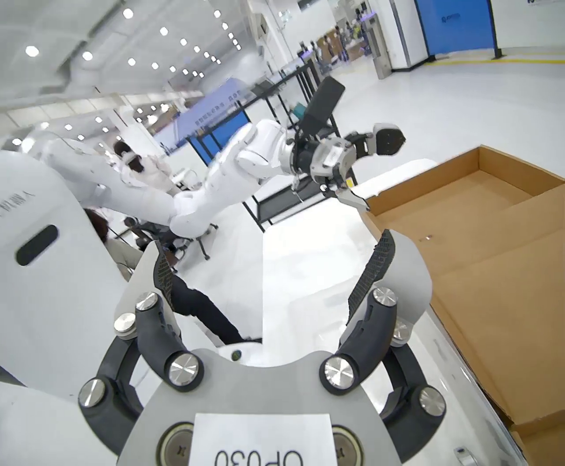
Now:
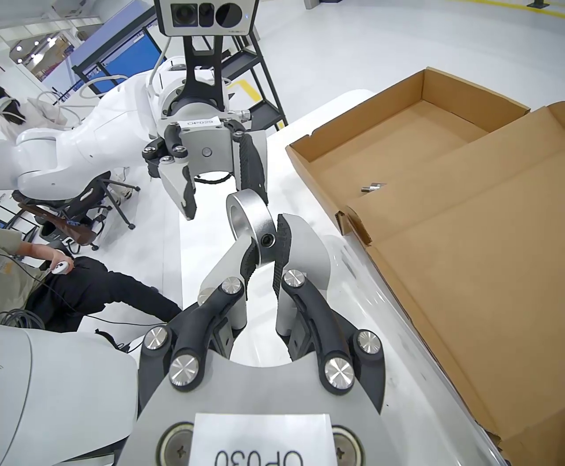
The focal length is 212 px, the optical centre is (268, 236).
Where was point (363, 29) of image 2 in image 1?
[432, 97]
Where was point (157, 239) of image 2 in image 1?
[228, 270]
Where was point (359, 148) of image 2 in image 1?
[419, 207]
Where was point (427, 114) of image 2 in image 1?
[483, 182]
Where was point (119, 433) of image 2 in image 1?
hidden
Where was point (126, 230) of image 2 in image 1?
[202, 260]
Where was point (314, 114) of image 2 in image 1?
[380, 177]
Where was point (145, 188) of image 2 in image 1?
[222, 227]
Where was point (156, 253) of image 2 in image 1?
[226, 282]
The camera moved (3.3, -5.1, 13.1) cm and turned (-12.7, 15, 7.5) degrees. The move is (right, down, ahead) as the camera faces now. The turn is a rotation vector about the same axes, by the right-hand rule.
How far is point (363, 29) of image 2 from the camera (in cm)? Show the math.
Same point in image 1: (432, 97)
Lens distortion: too large to triangulate
Estimated depth ≈ 230.9 cm
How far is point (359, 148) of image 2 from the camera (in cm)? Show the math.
Same point in image 1: (419, 207)
Lens distortion: too large to triangulate
Estimated depth ≈ 43.5 cm
